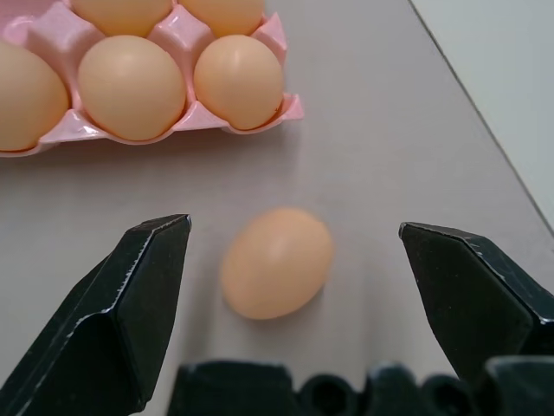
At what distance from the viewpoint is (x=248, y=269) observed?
120 mm

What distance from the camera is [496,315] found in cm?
6.4

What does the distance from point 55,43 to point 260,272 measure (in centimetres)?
12.2

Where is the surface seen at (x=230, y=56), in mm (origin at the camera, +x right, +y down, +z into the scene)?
(-17, -61, 137)

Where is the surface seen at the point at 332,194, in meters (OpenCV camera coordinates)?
(0.028, -0.006, 0.159)

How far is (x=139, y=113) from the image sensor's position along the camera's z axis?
0.127m

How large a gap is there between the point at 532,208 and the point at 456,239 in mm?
149

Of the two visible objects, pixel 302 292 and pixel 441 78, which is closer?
pixel 302 292

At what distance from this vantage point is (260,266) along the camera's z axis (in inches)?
4.68

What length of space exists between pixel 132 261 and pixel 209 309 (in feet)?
0.219

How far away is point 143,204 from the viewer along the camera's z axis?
0.144 meters

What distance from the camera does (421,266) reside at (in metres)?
0.091

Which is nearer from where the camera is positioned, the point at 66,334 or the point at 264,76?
the point at 66,334

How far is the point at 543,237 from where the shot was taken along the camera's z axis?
0.577ft

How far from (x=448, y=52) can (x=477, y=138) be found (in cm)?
7.1

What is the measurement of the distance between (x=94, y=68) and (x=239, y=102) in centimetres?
5.5

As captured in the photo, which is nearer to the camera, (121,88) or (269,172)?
(121,88)

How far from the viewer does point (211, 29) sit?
0.153m

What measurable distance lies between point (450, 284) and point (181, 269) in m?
0.067

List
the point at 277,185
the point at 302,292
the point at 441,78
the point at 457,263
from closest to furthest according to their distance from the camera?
1. the point at 457,263
2. the point at 302,292
3. the point at 277,185
4. the point at 441,78

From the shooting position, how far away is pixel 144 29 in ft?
0.470

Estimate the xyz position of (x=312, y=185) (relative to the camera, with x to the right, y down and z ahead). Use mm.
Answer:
(19, -10, 160)

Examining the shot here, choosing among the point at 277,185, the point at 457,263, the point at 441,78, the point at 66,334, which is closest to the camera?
the point at 66,334
